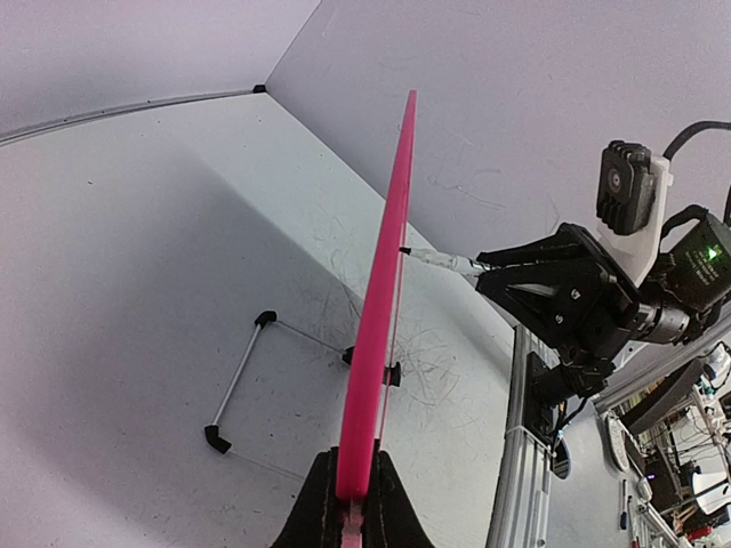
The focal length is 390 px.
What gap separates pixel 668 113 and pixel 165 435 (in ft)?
2.765

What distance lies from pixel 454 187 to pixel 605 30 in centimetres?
42.1

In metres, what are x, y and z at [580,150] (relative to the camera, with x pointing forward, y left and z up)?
(0.595, -0.403, 0.209)

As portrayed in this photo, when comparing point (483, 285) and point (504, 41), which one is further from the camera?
point (504, 41)

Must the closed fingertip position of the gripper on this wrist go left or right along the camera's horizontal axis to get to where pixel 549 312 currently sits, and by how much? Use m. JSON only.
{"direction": "right", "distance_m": 0.129}

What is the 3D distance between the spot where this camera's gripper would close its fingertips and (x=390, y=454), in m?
0.318

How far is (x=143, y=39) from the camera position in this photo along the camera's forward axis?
40.7cm

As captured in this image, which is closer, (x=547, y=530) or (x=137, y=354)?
(x=137, y=354)

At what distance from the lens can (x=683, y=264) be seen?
21.3cm

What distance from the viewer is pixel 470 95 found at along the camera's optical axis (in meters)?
0.634

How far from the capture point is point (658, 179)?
18.1 centimetres

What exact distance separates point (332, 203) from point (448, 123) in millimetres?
269

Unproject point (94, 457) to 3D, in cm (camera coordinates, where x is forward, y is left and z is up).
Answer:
(20.8, 18.4, -13.4)

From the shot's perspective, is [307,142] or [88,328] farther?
[307,142]

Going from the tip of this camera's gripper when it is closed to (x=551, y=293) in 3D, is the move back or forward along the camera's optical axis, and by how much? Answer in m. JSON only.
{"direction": "forward", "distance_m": 0.138}

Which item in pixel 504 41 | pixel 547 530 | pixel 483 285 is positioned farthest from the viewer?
pixel 504 41

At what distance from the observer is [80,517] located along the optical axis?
0.576 feet

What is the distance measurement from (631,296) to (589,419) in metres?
0.700

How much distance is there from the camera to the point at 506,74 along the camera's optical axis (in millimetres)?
594

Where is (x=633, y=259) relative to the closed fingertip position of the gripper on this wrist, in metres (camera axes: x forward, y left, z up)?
(0.116, -0.181, 0.056)

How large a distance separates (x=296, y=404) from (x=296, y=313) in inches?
4.24

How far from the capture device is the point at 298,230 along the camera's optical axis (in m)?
0.516

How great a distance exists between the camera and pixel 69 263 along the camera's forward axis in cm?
28.1

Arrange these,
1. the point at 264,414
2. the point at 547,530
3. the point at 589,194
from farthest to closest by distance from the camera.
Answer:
1. the point at 589,194
2. the point at 547,530
3. the point at 264,414

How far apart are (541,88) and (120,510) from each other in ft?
2.575

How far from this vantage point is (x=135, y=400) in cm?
25.6

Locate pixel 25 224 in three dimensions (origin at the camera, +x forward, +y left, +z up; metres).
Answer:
(0.268, 0.305, 0.039)
